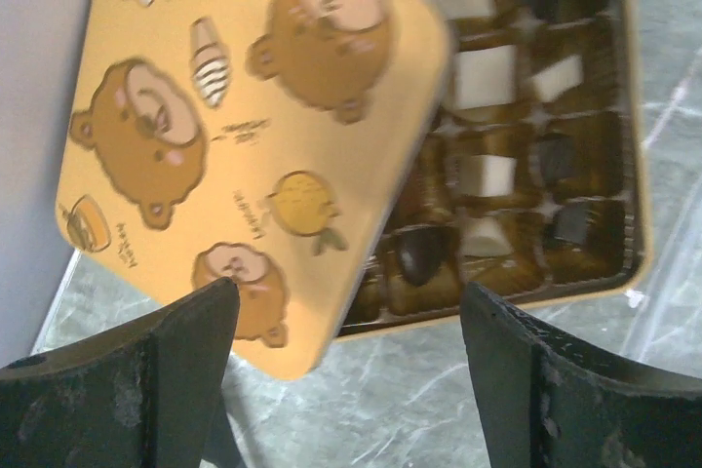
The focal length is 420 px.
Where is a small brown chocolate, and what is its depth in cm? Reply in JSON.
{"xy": [421, 248], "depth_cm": 21.2}
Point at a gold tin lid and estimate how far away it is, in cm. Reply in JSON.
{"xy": [254, 104], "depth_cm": 18.6}
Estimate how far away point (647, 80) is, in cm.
24.8
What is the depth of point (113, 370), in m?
0.076
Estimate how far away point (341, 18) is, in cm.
16.6
